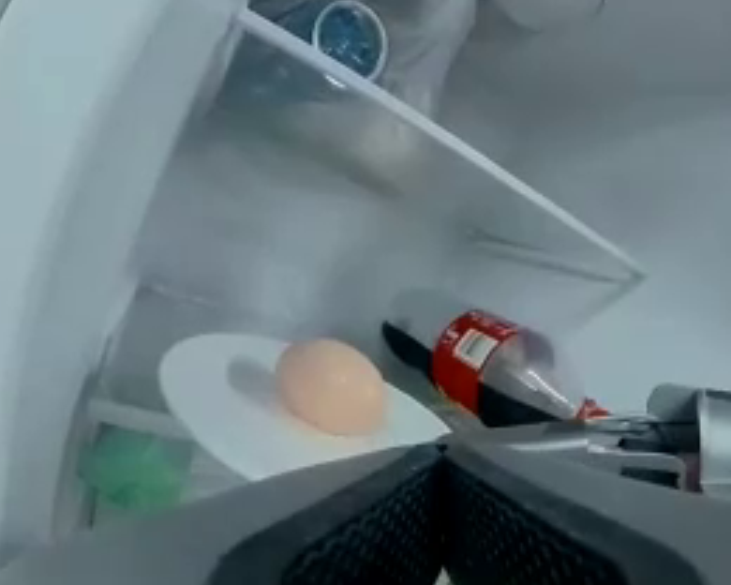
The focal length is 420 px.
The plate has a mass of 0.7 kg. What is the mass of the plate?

The mass of the plate is 0.7 kg.

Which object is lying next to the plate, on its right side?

A bottle of dark liquid

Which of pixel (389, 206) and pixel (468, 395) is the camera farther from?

pixel (389, 206)

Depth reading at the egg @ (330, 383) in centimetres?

approx. 20.1 cm

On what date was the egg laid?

The photo does not make it possible to tell when the egg was laid.

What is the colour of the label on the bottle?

Mostly red

